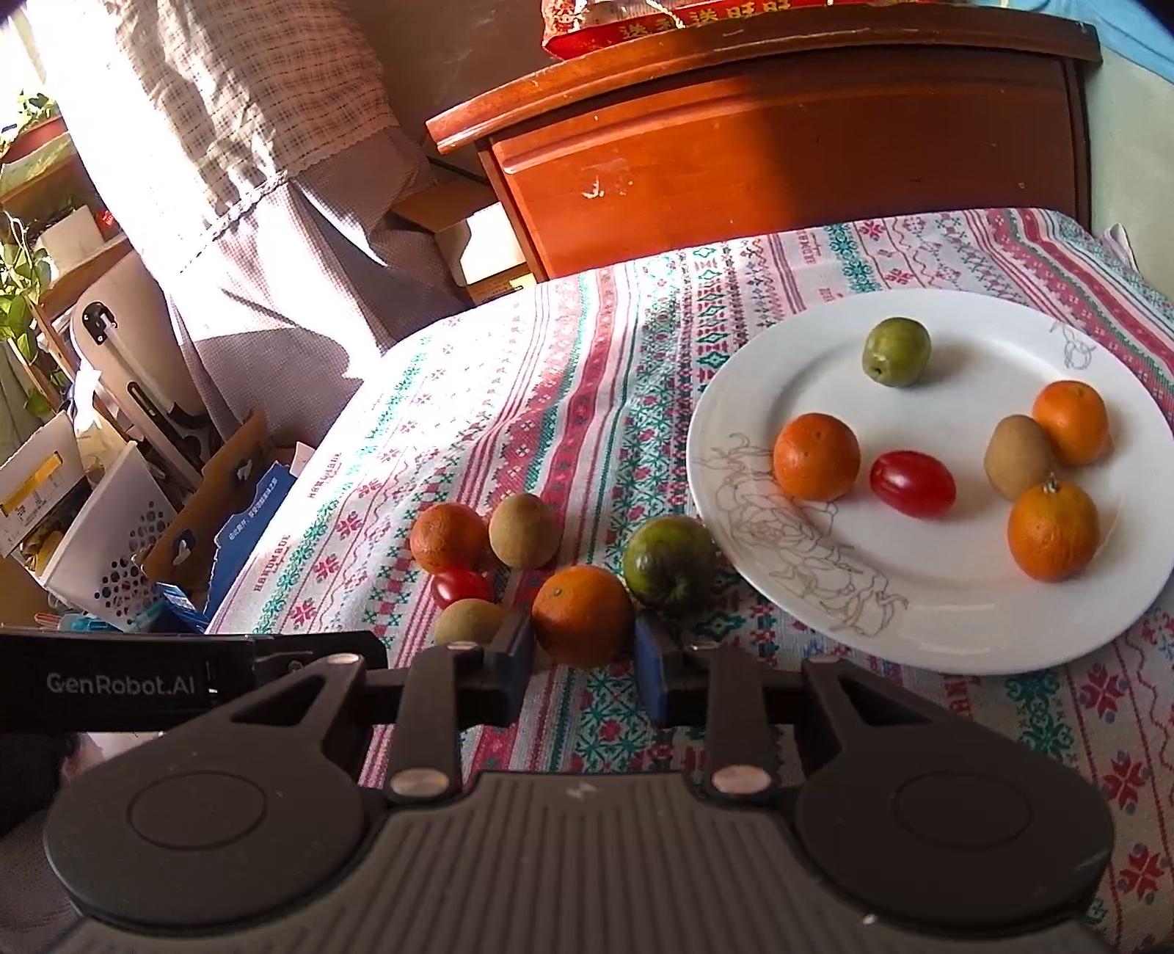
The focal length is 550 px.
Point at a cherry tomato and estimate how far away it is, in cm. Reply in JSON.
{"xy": [461, 585], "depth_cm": 20.0}
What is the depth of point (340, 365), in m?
0.556
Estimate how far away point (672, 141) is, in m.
0.305
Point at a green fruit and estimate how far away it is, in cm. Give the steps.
Location: (670, 561)
Edge pixels: (621, 561), (716, 569)
Apparent span = √((716 - 621)² + (569 - 561)²) = 95 px
True span ≈ 2.9 cm
Distance from the camera = focal length · true span / apparent span = 550 · 2.9 / 95 = 16.8 cm
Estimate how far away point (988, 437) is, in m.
0.164
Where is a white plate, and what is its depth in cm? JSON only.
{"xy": [954, 624], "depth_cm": 11.9}
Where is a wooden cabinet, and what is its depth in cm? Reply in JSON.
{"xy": [771, 161], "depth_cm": 29.7}
